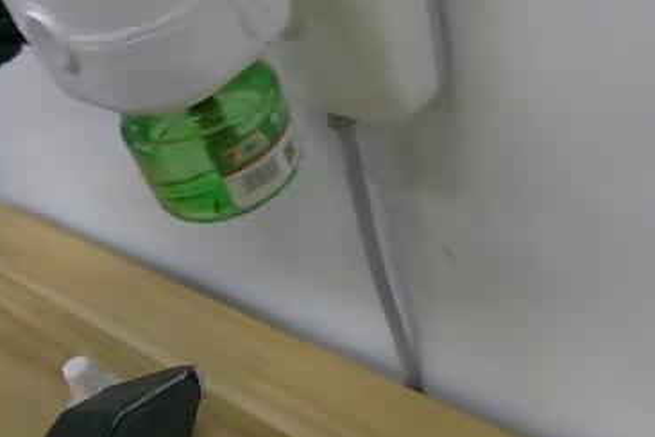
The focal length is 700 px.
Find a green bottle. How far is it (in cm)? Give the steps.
Position in the image: (215, 160)
Endpoints: (147, 181), (289, 121)
Span in the image = √((289 - 147)² + (181 - 121)²) = 154 px
True span ≈ 3.9 cm
Depth = focal length × true span / span in the image = 700 × 3.9 / 154 = 17.7 cm
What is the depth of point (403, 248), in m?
0.34
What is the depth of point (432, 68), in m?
0.21
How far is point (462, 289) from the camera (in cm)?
32.9
